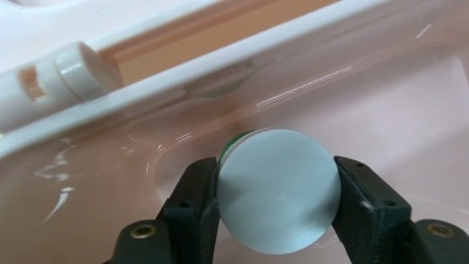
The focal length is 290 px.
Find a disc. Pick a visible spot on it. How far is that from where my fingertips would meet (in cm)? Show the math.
Where the fingertips would meet: pixel (272, 181), depth ≈ 11.4 cm
Disc: pixel (276, 193), depth ≈ 8.4 cm
Forward = object depth − fingertip depth = 8.4 − 11.4 = -3.0 cm
Right of the fingertips ≈ -0.1 cm
Down from the fingertips ≈ 0.2 cm
Distance = √(forward² + right² + down²) = √((-3.0)² + (-0.1)² + 0.2²) = 3.0 cm
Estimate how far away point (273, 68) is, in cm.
16.9
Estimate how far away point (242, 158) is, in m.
0.083
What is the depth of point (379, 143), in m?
0.182
